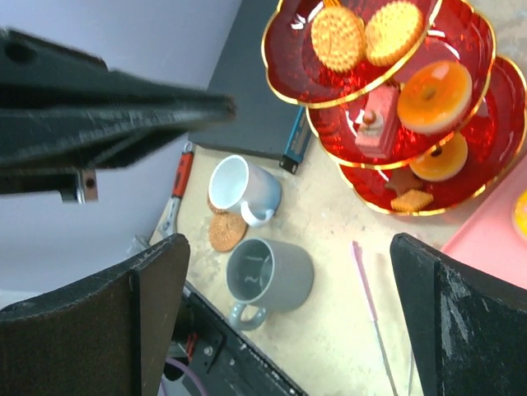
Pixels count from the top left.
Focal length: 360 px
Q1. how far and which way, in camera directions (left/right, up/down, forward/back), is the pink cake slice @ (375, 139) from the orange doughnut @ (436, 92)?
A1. left by 5 centimetres, down by 4 centimetres, forward by 2 centimetres

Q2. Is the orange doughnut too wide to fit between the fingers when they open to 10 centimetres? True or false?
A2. false

